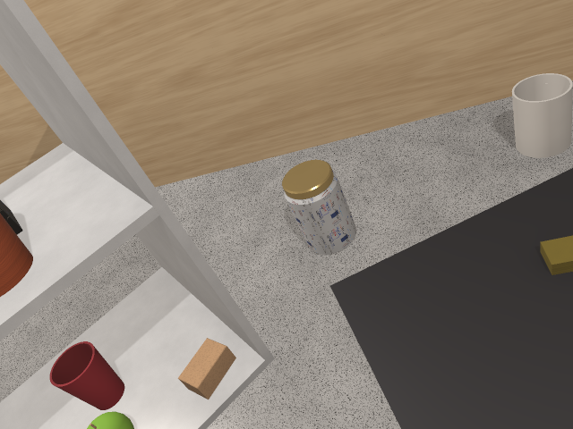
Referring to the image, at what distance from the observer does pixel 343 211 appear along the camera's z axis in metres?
0.684

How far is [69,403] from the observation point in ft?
2.215

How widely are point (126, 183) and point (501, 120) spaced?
0.654m

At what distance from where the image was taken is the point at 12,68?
528 mm

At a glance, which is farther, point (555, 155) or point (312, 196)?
point (555, 155)

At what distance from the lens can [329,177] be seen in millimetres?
650

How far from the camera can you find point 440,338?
54.9 cm

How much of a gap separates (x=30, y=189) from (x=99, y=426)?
0.999 feet

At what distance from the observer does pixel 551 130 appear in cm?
67.4

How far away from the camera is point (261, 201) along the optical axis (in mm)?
895

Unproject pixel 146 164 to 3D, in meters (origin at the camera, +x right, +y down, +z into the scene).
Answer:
(-0.347, -0.123, 1.146)

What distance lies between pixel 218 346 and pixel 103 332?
26.3 centimetres

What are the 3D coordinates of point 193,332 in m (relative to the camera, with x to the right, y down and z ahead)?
(-0.138, 0.175, 0.690)

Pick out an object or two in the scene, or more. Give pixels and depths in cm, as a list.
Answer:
- box (207,368): 59.0 cm
- jar (319,206): 65.5 cm
- cup (91,381): 60.0 cm

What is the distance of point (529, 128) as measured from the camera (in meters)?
0.686

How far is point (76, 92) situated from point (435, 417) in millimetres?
464
